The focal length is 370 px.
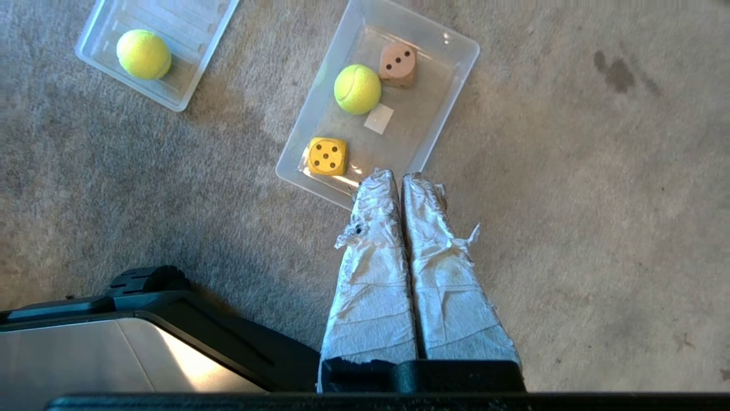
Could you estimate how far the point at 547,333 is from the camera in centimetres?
57.3

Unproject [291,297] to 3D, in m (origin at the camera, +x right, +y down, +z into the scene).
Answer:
(-0.115, 0.138, 0.575)

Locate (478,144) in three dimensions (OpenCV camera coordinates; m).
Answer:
(0.171, -0.097, 0.545)

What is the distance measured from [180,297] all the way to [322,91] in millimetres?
341

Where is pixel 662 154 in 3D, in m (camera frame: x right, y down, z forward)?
(0.452, -0.083, 0.544)

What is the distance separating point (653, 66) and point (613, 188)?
0.188 meters

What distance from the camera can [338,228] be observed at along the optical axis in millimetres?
563

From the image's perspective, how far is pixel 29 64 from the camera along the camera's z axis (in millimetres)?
555

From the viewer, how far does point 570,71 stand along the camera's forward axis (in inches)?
20.96

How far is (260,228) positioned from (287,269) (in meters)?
0.076

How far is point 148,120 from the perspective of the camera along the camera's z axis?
55.7 cm

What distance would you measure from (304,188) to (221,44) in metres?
0.249

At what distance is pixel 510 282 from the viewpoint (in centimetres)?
56.5

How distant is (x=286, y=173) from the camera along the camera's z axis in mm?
557

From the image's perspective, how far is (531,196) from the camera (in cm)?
55.1

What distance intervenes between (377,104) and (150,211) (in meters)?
0.390

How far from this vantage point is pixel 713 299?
565 millimetres

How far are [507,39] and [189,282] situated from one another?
2.009 ft
